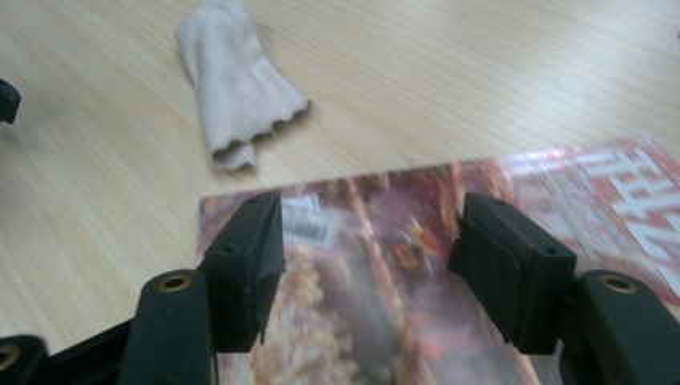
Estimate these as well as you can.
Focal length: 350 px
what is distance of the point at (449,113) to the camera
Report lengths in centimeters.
The camera is 22.6 centimeters from the point at (449,113).
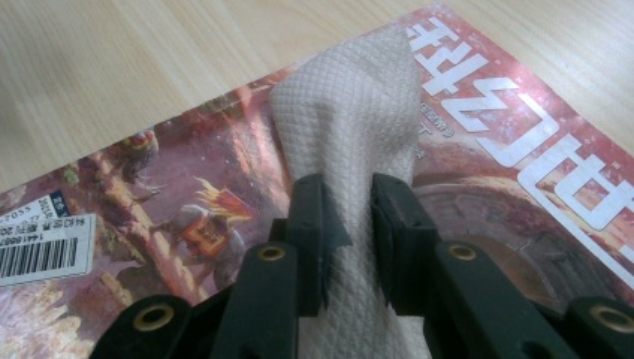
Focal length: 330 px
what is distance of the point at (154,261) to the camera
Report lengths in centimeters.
The camera is 10.2 centimeters from the point at (154,261).
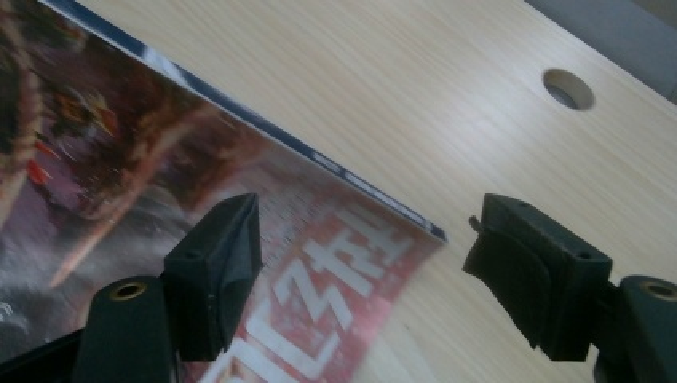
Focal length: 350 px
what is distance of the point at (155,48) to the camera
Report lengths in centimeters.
The camera is 23.2 centimeters from the point at (155,48).
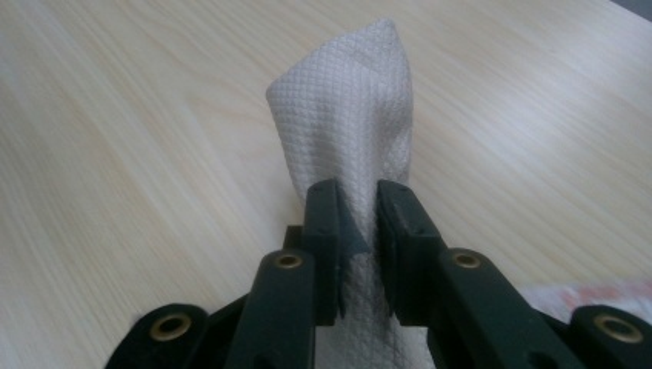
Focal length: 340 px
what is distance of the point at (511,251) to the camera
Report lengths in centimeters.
The camera is 17.4 centimeters from the point at (511,251).
